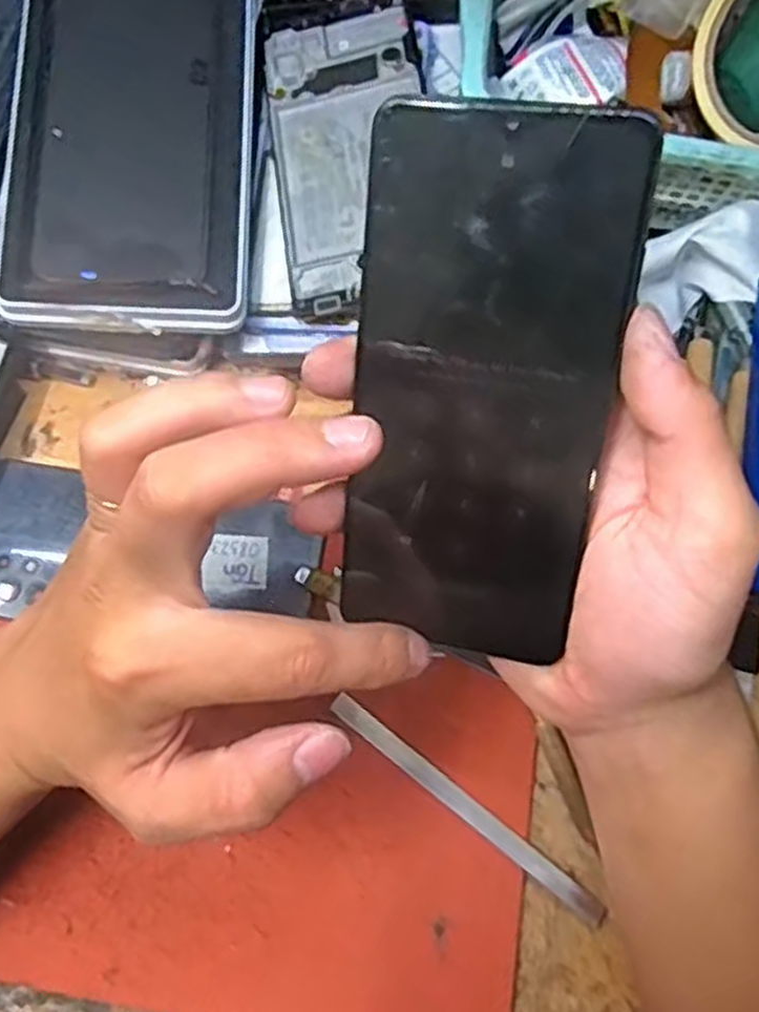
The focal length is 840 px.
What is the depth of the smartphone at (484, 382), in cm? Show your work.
Edges: (527, 102), (435, 645)
True size parallel to the image plane ≈ 15.6 cm
Size in the image = √((527 - 435)² + (645 - 102)²) = 551 px
Distance from the camera = focal length × true size / size in the image = 840 × 15.6 / 551 = 23.8 cm
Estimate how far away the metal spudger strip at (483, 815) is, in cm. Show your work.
Edges: (335, 699), (603, 920)
True size parallel to the image plane ≈ 13.9 cm
Size in the image = √((603 - 335)² + (920 - 699)²) = 347 px
Distance from the camera = focal length × true size / size in the image = 840 × 13.9 / 347 = 33.6 cm
